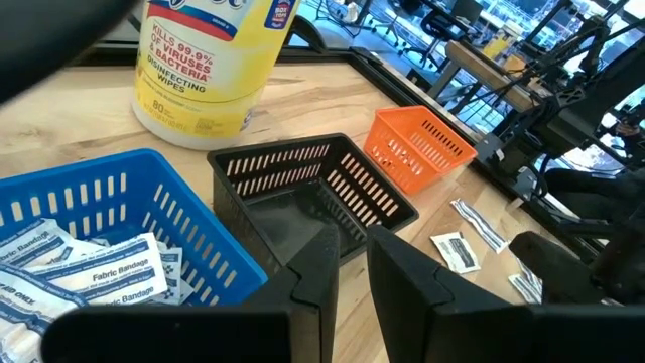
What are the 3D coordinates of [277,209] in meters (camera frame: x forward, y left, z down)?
(0.296, 0.042, 0.022)

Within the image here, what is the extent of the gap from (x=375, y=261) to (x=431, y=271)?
0.074 feet

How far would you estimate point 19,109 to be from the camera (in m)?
0.24

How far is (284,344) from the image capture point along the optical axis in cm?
3.6

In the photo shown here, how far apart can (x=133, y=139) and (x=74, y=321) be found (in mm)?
280

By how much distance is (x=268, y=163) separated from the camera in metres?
0.28

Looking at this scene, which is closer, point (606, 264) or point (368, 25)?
point (606, 264)

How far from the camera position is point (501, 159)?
0.58 meters

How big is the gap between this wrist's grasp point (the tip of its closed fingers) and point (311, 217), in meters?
0.20

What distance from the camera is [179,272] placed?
0.19 m

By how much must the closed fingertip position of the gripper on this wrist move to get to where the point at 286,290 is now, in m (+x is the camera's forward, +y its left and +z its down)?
(-0.047, 0.017, 0.001)

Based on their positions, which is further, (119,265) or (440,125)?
(440,125)

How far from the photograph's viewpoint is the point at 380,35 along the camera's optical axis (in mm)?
3935

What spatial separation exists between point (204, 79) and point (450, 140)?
382 millimetres

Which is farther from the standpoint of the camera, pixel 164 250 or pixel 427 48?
pixel 427 48

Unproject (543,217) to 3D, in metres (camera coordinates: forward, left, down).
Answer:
(0.565, -0.383, 0.057)

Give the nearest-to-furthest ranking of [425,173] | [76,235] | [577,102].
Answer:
1. [76,235]
2. [425,173]
3. [577,102]

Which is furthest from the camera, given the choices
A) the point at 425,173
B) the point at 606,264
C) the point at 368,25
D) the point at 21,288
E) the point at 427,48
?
the point at 368,25

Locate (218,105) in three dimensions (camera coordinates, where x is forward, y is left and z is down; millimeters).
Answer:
(271, 89, -66)

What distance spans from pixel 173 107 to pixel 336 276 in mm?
240

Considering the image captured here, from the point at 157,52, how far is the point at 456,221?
1.270 ft

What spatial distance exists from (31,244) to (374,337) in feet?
0.73

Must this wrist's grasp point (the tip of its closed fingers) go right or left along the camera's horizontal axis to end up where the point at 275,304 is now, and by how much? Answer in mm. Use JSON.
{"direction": "left", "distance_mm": 19}

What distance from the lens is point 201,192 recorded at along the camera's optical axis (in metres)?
0.27

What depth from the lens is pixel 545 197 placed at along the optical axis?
0.62 m

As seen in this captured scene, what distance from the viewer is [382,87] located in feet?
2.19

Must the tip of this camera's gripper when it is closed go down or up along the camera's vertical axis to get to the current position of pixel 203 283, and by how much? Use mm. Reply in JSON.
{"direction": "down", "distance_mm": 41}
